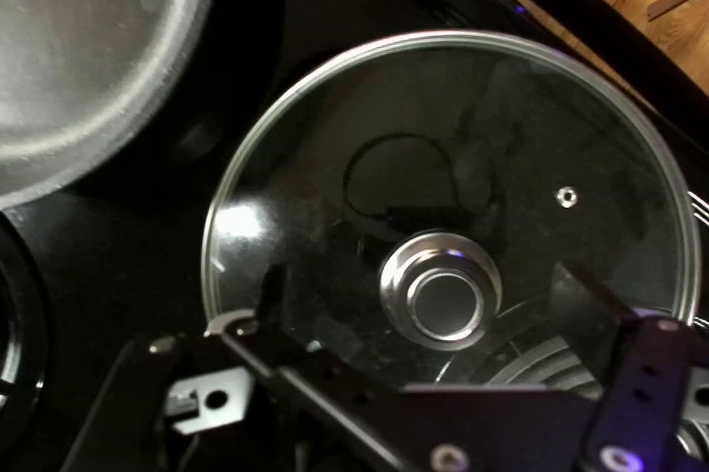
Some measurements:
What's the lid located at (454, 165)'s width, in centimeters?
26.0 cm
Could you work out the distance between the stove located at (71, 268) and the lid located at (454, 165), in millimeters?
239 mm
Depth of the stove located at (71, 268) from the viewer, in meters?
0.298 m
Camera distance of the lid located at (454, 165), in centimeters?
27.1 cm
